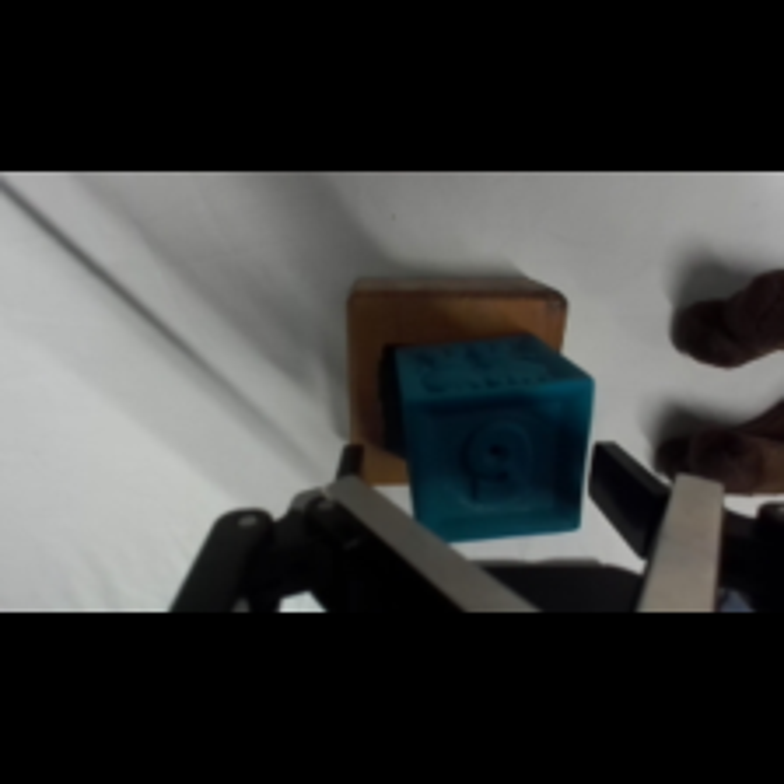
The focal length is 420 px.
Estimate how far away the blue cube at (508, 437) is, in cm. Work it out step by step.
True size ≈ 6.0 cm
Edges: (408, 448), (589, 429)
Apparent size = √((589 - 408)² + (448 - 429)²) = 182 px
Depth = focal length · true size / apparent size = 420 · 6.0 / 182 = 13.8 cm
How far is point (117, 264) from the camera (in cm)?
18.9
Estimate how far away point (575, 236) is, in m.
0.19
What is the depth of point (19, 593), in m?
0.26
